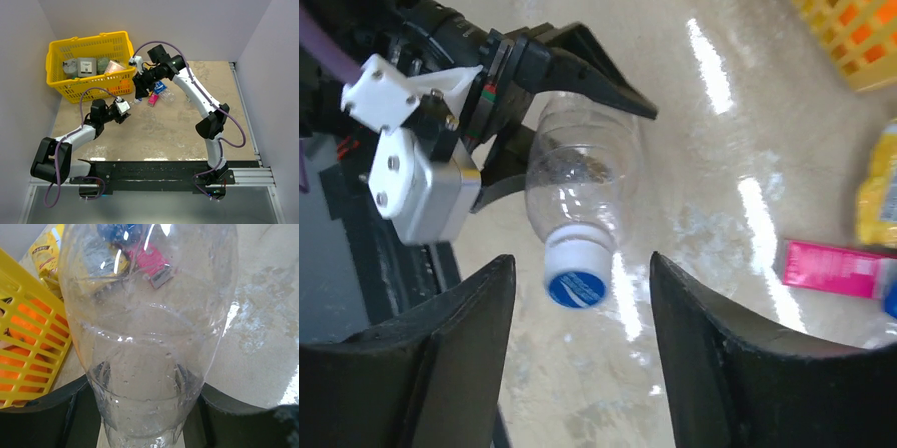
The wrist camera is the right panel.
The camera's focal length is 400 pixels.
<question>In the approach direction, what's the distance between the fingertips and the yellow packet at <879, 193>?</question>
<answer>122 mm</answer>
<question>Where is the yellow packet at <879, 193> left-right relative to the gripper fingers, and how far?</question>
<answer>right by 228 mm</answer>
